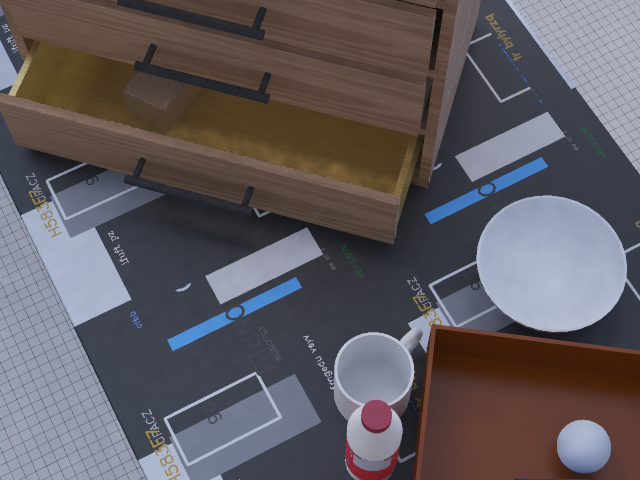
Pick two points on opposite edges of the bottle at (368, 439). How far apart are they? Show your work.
Physical span ≈ 5.4 cm
Edges: (346, 438), (400, 441)
Apparent span = √((400 − 346)² + (441 − 438)²) = 54 px
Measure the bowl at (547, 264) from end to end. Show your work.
Physical span ≈ 16.8 cm
Edges: (477, 264), (626, 264)
Apparent span = 626 − 477 = 149 px
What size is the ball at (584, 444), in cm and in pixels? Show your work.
Physical span ≈ 5.5 cm
Edges: (584, 420), (584, 473)
Apparent span = 473 − 420 = 53 px
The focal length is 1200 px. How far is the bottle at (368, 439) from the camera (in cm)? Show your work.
Distance from the camera = focal length × physical span ÷ apparent span = 1200 × 5.4 ÷ 54 = 120.0 cm
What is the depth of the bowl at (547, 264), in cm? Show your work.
Distance from the camera = focal length × physical span ÷ apparent span = 1200 × 16.8 ÷ 149 = 135.3 cm
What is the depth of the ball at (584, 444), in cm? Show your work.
Distance from the camera = focal length × physical span ÷ apparent span = 1200 × 5.5 ÷ 53 = 124.5 cm
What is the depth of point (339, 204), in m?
1.36
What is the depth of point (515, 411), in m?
1.33
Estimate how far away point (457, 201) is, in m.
1.45
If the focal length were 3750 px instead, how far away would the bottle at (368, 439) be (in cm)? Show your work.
Distance from the camera = focal length × physical span ÷ apparent span = 3750 × 5.4 ÷ 54 = 375.0 cm
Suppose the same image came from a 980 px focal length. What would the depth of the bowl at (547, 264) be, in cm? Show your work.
Distance from the camera = focal length × physical span ÷ apparent span = 980 × 16.8 ÷ 149 = 110.5 cm
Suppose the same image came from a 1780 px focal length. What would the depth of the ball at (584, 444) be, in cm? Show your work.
Distance from the camera = focal length × physical span ÷ apparent span = 1780 × 5.5 ÷ 53 = 184.7 cm
